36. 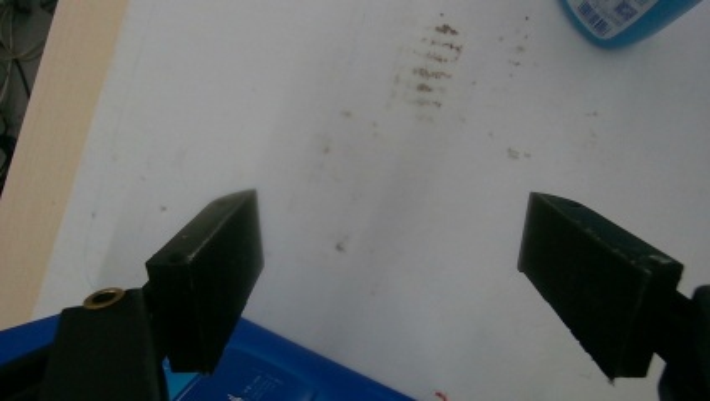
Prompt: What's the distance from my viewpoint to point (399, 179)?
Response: 27.2 centimetres

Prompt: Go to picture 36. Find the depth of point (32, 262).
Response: 34.3 centimetres

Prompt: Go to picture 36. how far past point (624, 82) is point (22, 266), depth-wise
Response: 9.7 centimetres

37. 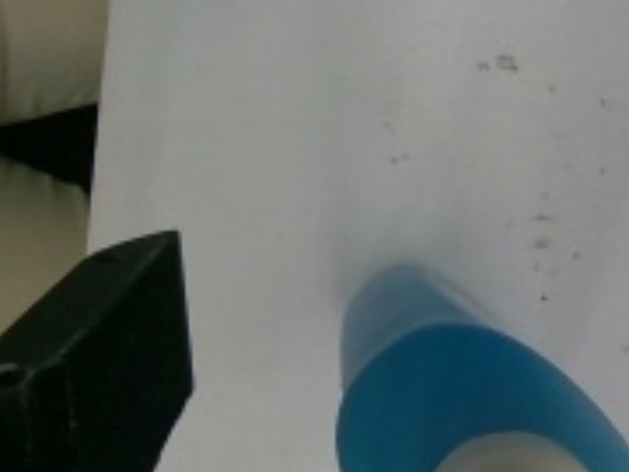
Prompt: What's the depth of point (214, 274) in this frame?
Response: 31.5 centimetres

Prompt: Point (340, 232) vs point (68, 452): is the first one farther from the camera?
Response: Yes

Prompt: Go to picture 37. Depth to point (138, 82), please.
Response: 31.8 centimetres

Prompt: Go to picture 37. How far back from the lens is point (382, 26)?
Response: 30.9 centimetres

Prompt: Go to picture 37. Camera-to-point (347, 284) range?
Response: 31.1 centimetres

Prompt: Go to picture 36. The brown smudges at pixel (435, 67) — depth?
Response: 26.8 centimetres

